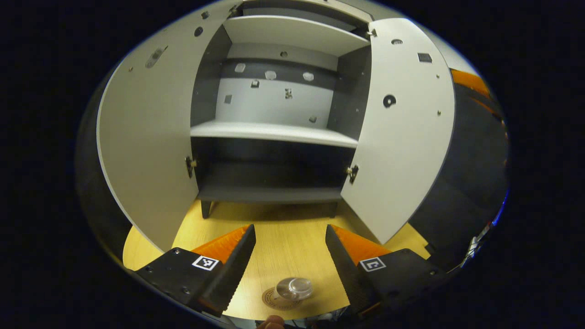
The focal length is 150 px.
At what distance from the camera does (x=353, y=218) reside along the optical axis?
1.525 feet

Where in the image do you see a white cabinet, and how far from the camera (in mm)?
(274,132), 330 mm

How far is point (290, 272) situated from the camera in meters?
0.26

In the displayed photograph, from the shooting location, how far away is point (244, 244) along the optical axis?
0.11m

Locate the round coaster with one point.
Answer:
(274, 299)

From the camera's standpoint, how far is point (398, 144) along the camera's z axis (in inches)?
9.24

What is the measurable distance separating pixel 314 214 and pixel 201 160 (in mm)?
409

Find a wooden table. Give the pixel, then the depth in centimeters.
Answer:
(283,242), 35.1 centimeters

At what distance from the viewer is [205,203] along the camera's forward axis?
1.191ft

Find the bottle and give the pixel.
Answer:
(295, 288)

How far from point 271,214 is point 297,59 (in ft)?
2.25

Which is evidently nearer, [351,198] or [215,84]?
[351,198]

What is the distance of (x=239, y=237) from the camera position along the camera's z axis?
113 mm

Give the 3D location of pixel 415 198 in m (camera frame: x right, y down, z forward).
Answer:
(0.223, 0.065, 0.189)

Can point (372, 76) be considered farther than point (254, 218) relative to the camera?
No

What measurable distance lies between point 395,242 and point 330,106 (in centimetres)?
67.0

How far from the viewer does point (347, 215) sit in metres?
0.47

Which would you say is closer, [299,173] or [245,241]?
[245,241]

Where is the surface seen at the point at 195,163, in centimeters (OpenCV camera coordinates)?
(-22.9, -0.8, 29.2)

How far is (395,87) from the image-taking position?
0.23m

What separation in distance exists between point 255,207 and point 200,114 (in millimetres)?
384
